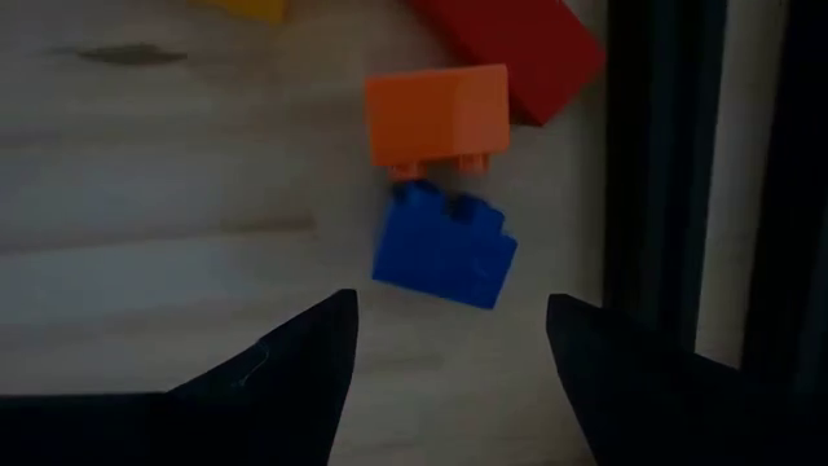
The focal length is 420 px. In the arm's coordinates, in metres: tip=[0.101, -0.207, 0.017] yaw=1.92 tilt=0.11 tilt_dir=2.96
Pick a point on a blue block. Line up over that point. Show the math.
Blue block: at (444, 249)
Spot straight below the gripper: (458, 306)
Error right in the picture ≈ -0.005 m
Error up in the picture ≈ 0.017 m
Picture right, in the arm's axes = (cos(yaw), sin(yaw)) = (cos(1.92), sin(1.92)) = (-0.342, 0.940)
Picture up, in the arm's axes = (-sin(yaw), cos(yaw)) = (-0.940, -0.342)
Move = error right × picture right + error up × picture up = -0.005 × (-0.342, 0.940) + 0.017 × (-0.940, -0.342) = (-0.014, -0.011) m
New position = tip + move = (0.101, -0.207) + (-0.014, -0.011) = (0.087, -0.218) m
Distance to move = √((-0.014)² + (-0.011)²) = 0.018 m
Already lined up (within 0.02 m)? 0.018 < 0.02, so yes
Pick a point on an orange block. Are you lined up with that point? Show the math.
Orange block: at (435, 117)
Spot straight below the gripper: (458, 306)
Error right in the picture ≈ -0.007 m
Error up in the picture ≈ 0.047 m
Picture right, in the arm's axes = (cos(yaw), sin(yaw)) = (cos(1.92), sin(1.92)) = (-0.342, 0.940)
Picture up, in the arm's axes = (-sin(yaw), cos(yaw)) = (-0.940, -0.342)
Move = error right × picture right + error up × picture up = -0.007 × (-0.342, 0.940) + 0.047 × (-0.940, -0.342) = (-0.042, -0.023) m
New position = tip + move = (0.101, -0.207) + (-0.042, -0.023) = (0.059, -0.230) m
Distance to move = √((-0.042)² + (-0.023)²) = 0.048 m
Lined up (within 0.02 m)? 0.048 ≥ 0.02, so no
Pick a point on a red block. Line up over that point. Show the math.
Red block: at (519, 47)
Spot straight below the gripper: (458, 306)
Error right in the picture ≈ 0.015 m
Error up in the picture ≈ 0.065 m
Picture right, in the arm's axes = (cos(yaw), sin(yaw)) = (cos(1.92), sin(1.92)) = (-0.342, 0.940)
Picture up, in the arm's axes = (-sin(yaw), cos(yaw)) = (-0.940, -0.342)
Move = error right × picture right + error up × picture up = 0.015 × (-0.342, 0.940) + 0.065 × (-0.940, -0.342) = (-0.066, -0.008) m
New position = tip + move = (0.101, -0.207) + (-0.066, -0.008) = (0.035, -0.215) m
Distance to move = √((-0.066)² + (-0.008)²) = 0.066 m
Already lined up (within 0.02 m)? 0.066 ≥ 0.02, so no
